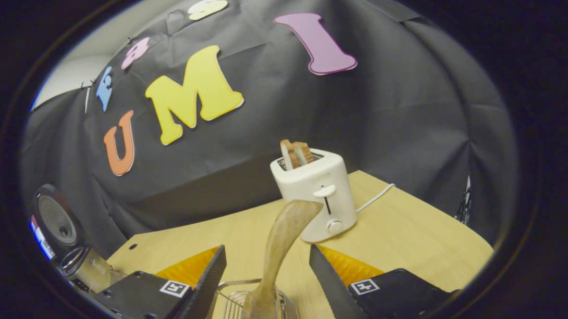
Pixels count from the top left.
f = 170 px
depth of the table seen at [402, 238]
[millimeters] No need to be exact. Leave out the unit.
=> 217
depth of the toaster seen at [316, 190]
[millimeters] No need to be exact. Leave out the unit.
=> 273
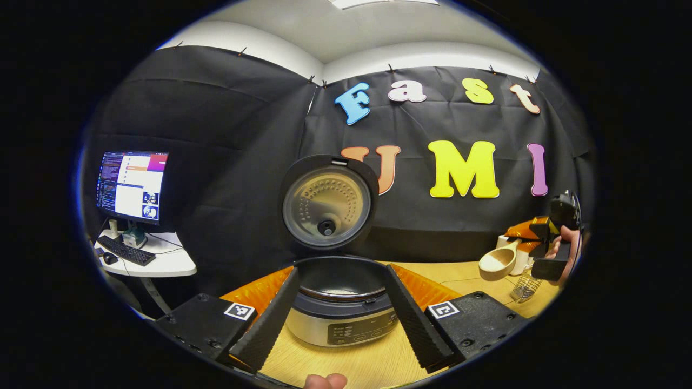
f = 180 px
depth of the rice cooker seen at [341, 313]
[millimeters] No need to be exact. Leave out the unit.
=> 173
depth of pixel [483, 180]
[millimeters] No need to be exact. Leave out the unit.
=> 551
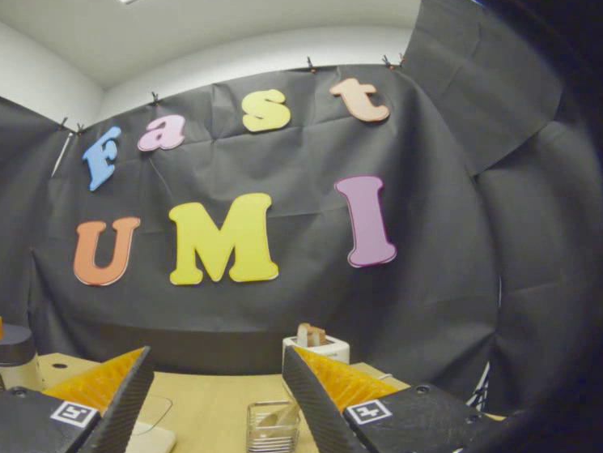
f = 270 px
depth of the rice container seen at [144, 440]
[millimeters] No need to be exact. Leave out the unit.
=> 242
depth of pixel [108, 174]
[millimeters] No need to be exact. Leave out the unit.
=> 921
